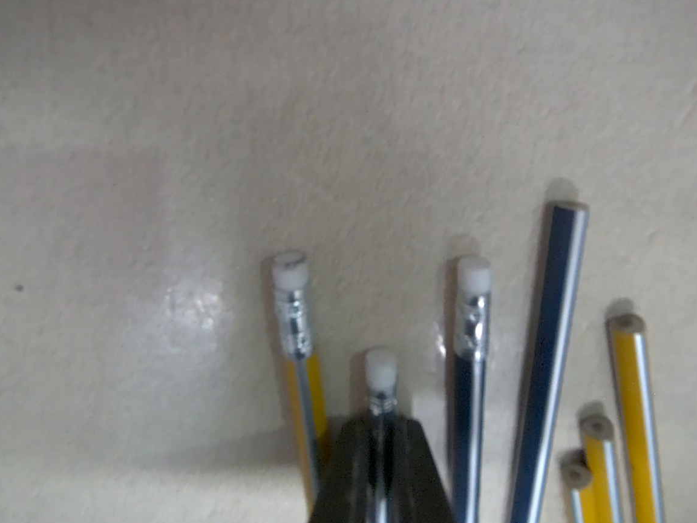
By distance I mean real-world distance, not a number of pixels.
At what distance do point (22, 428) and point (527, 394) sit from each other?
10.3 cm

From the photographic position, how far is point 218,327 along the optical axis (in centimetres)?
8.3

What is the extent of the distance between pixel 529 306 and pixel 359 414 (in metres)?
0.042

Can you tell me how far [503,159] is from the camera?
0.235ft

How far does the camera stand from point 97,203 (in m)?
0.074

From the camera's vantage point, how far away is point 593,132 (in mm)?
70

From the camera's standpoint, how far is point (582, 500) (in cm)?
9.8

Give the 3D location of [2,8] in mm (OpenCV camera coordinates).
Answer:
(-52, -36, 64)

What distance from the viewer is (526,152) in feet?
0.234

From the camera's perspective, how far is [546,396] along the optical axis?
0.287ft

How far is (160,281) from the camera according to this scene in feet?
0.261

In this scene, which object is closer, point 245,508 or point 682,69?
point 682,69

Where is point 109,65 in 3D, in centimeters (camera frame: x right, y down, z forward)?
(-3.8, -3.0, 6.6)

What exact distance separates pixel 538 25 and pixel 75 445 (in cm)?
11.7

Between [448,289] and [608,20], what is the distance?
54 millimetres

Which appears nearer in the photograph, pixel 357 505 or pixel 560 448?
pixel 357 505

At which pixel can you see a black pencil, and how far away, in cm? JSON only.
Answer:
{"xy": [380, 371], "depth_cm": 8.5}
